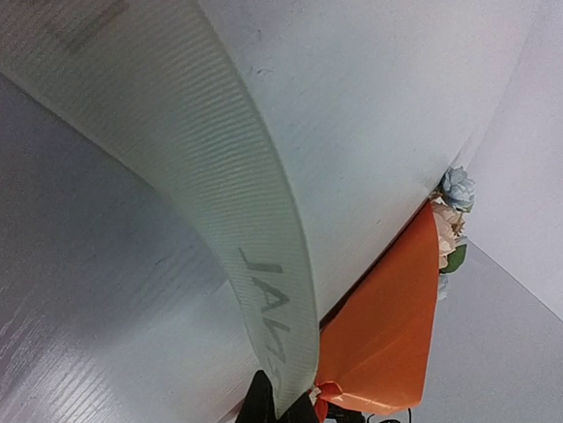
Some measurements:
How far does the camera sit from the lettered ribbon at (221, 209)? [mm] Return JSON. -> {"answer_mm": 69}
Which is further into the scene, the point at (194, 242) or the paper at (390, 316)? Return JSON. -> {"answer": "paper at (390, 316)"}
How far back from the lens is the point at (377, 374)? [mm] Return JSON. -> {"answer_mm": 316}
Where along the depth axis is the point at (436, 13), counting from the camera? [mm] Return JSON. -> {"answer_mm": 93}
